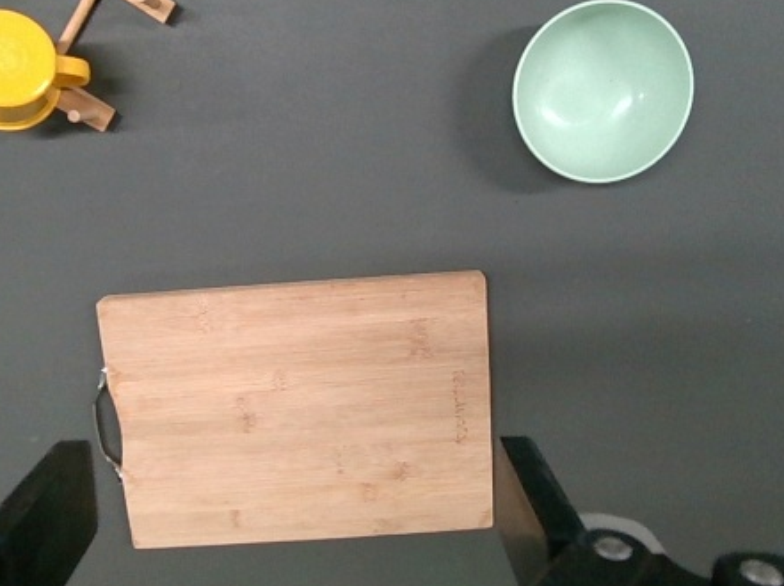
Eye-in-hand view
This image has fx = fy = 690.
Measured along the approach axis, the fingertips are short of the wooden cutting board located at x=297, y=411 by 42.6 centimeters.
The distance from the fingertips to the yellow cup located at x=9, y=73 is 39.9 centimeters.
To line up with the wooden cutting board located at x=297, y=411, the gripper must shift left.
